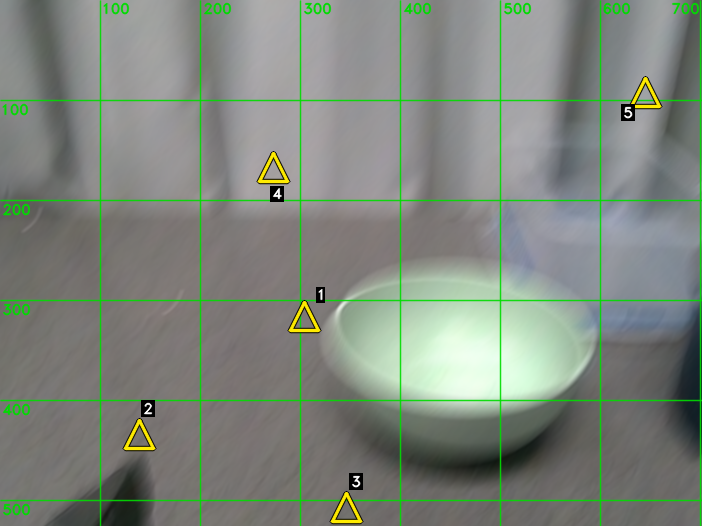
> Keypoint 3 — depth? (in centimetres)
~33.1cm.
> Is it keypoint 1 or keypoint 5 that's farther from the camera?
Keypoint 5.
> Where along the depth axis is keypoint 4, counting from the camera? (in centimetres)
~66.0cm.
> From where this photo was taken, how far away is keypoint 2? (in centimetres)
~38.4cm.
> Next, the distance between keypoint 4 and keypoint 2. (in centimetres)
~33.6cm.
